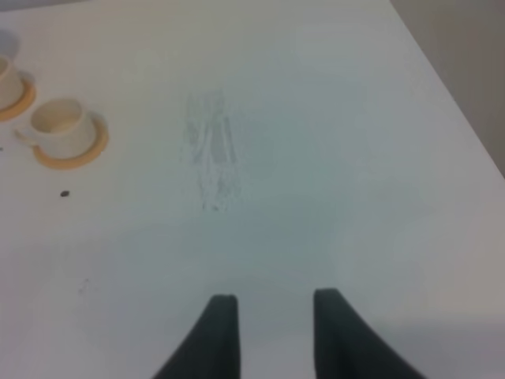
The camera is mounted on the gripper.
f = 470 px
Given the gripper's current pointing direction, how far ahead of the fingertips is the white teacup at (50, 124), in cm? About 36.8cm.
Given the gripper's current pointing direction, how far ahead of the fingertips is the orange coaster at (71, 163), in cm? About 34.7cm.
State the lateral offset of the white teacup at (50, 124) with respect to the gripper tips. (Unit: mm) 203mm left.
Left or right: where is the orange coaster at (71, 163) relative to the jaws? Left.
